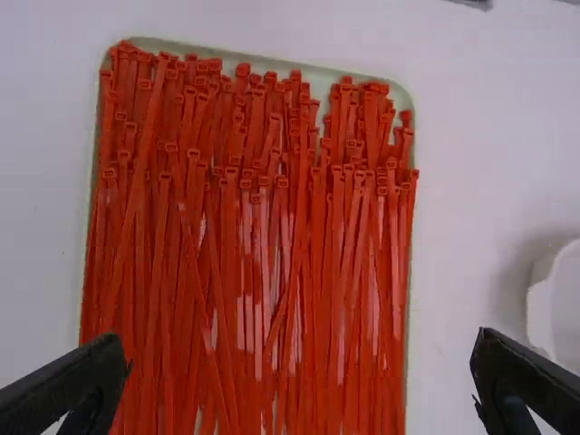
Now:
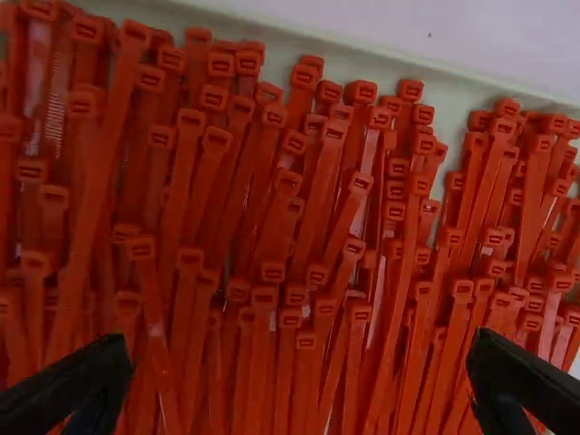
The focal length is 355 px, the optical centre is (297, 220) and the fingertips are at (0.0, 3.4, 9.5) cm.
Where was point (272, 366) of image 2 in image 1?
[238, 208]
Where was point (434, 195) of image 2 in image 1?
[317, 125]
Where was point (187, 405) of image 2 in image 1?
[196, 227]
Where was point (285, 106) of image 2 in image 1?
[233, 85]
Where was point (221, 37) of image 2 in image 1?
[202, 56]
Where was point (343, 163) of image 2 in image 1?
[264, 110]
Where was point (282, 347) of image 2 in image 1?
[243, 198]
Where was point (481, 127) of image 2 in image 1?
[337, 91]
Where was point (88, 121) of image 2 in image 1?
[146, 92]
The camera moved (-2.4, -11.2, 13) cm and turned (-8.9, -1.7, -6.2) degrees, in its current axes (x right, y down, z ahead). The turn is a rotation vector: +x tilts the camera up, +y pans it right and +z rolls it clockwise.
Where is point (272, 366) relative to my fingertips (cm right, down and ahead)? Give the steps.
Match in image 1: (238, 208)
Lens distortion: small
Corrected for the turn = (238, 208) rotated by (8.9, 1.7, 6.2) degrees = (252, 146)
Parallax in y = 146 - 366 = -220 px
Pixels from centre = 146 - 220 = -74 px
Depth = (focal length * move down - pixels from centre * move ahead) / parallax = (355 * (-11.2) - (-74) * 13) / (-220) = (-3976 - (-962)) / (-220) = -3014 / (-220) = 13.7 cm
Right of the camera = (x - centre x) * depth / focal length = (272 - 297) * 13.7 / 355 = -1.0 cm
Down from the camera = (y - centre y) * depth / focal length = (366 - 220) * 13.7 / 355 = 5.6 cm
From the fingertips = (right, down, depth) - fingertips = (-1.0, 5.6, 13.7) - (0.0, 3.4, 9.5) = (-1.0, 2.2, 4.2) cm
If I closed now, would that point be between the fingertips? no
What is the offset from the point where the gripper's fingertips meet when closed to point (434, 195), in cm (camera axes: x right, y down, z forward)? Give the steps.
Match in image 1: (317, 125)
Lens distortion: small
Corrected for the turn = (317, 125) rotated by (8.9, 1.7, 6.2) degrees = (343, 66)
Parallax in y = 66 - 195 = -129 px
Pixels from centre = 66 - 220 = -154 px
Depth = (focal length * move down - pixels from centre * move ahead) / parallax = (355 * (-11.2) - (-154) * 13) / (-129) = (-3976 - (-2002)) / (-129) = -1974 / (-129) = 15.3 cm
Right of the camera = (x - centre x) * depth / focal length = (434 - 297) * 15.3 / 355 = 5.9 cm
Down from the camera = (y - centre y) * depth / focal length = (195 - 220) * 15.3 / 355 = -1.1 cm
From the fingertips = (right, down, depth) - fingertips = (5.9, -1.1, 15.3) - (0.0, 3.4, 9.5) = (5.9, -4.5, 5.8) cm
If I closed now, would that point be between the fingertips? no
